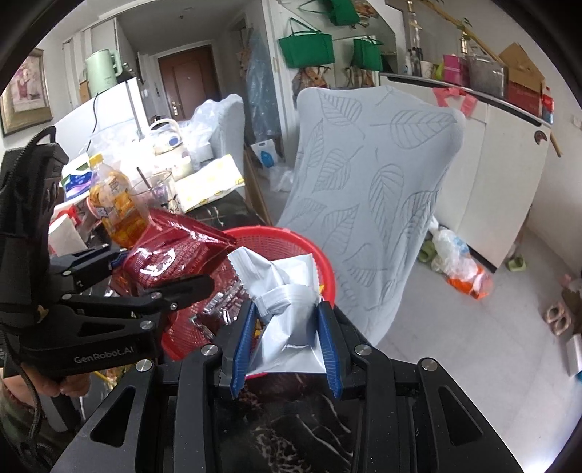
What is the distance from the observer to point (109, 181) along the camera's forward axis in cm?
28.9

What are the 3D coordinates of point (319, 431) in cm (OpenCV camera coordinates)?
(2.8, 15.5, 14.2)

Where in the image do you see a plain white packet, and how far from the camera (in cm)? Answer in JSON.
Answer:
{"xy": [291, 309], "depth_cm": 10.0}

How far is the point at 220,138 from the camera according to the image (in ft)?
1.886

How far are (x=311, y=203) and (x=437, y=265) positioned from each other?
96.6 centimetres

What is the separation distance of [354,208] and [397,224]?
0.105 meters

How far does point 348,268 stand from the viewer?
1.582ft

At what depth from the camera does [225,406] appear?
165 millimetres

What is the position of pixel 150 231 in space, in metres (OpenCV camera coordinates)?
(-0.095, -0.012, 0.136)

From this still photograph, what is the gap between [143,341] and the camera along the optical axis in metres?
0.083

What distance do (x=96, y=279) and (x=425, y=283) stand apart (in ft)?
4.281

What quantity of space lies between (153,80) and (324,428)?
3.951 metres

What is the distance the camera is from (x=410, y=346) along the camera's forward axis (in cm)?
81.9

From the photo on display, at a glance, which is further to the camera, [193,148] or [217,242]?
[193,148]

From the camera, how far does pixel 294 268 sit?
12.5 cm

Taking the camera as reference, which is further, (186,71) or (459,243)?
(186,71)

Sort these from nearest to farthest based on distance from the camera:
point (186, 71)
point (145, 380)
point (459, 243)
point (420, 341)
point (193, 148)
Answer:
point (145, 380), point (193, 148), point (420, 341), point (459, 243), point (186, 71)

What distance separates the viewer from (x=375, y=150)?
0.395 m
